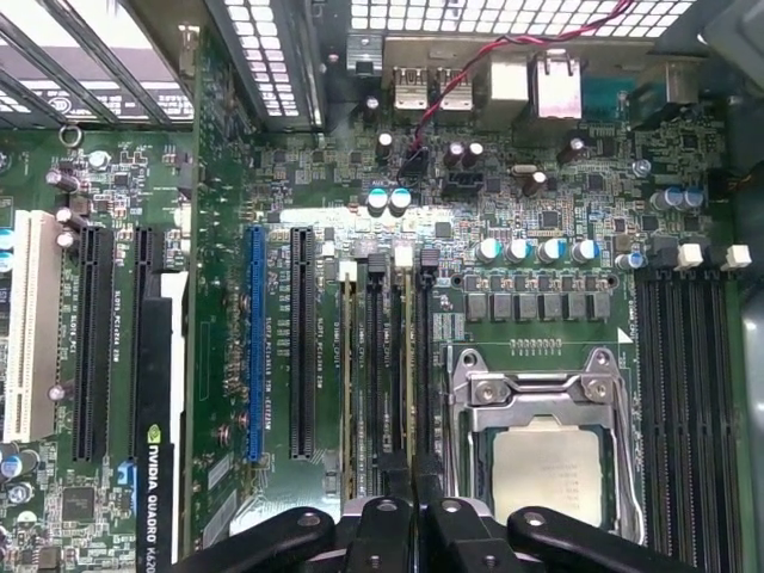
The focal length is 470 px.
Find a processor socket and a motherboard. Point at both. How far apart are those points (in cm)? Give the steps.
Processor socket: at (549, 460), depth ≈ 18.4 cm
Motherboard: at (524, 192), depth ≈ 19.8 cm
Offset in the image plane ≈ 10.8 cm
Depth offset = 19.8 - 18.4 = 1.4 cm
Distance = √(offset in the image plane² + depth offset²) = √(10.8² + 1.4²) = 10.9 cm
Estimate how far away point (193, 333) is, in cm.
12.0
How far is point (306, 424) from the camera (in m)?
0.185
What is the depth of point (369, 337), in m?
0.189
